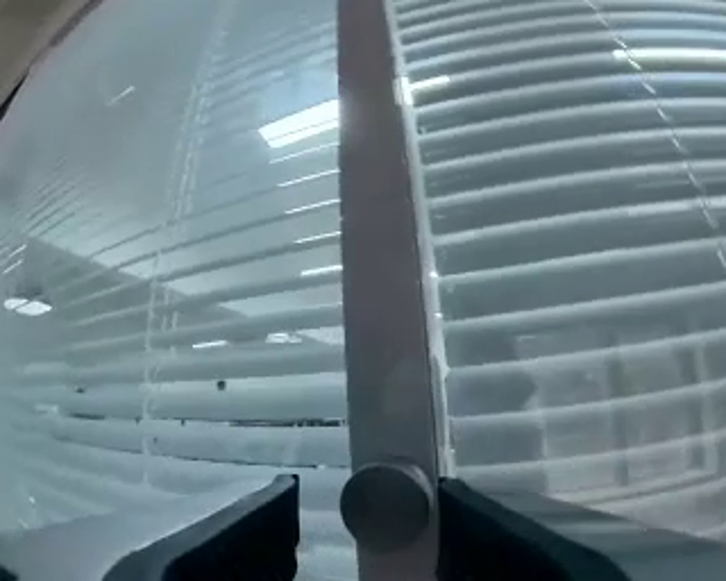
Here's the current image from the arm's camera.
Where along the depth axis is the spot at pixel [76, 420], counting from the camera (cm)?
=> 22.2 cm.
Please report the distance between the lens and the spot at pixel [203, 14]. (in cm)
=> 33.3 cm.
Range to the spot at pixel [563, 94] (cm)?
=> 15.8 cm.
